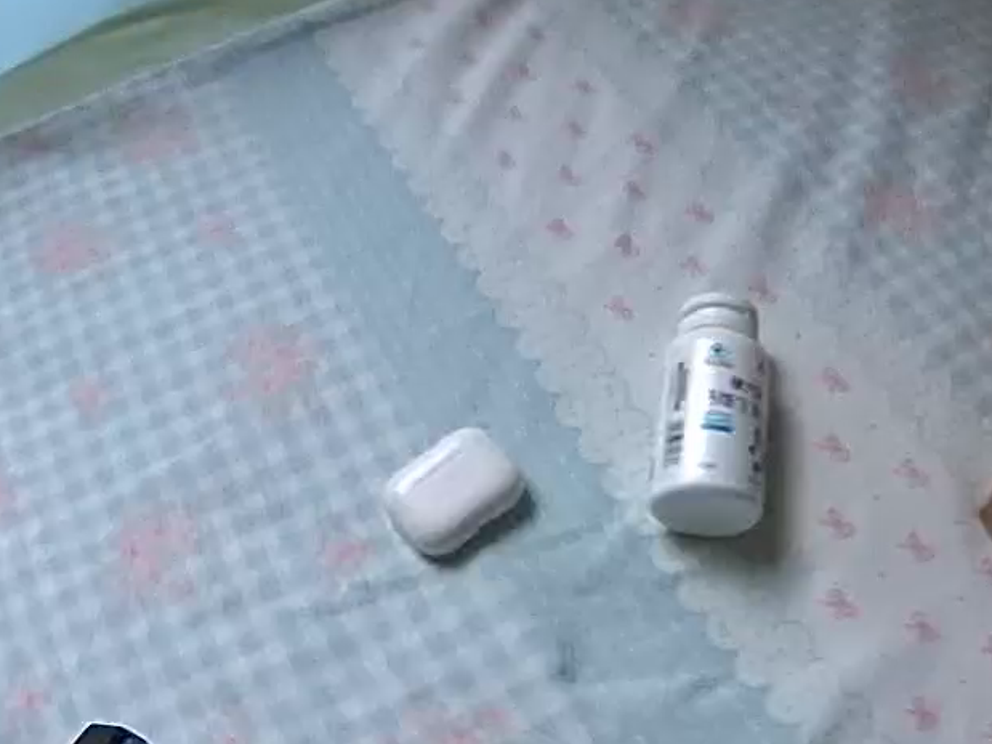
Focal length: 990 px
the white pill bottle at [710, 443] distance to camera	41.1 centimeters
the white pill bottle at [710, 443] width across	4.7 centimeters
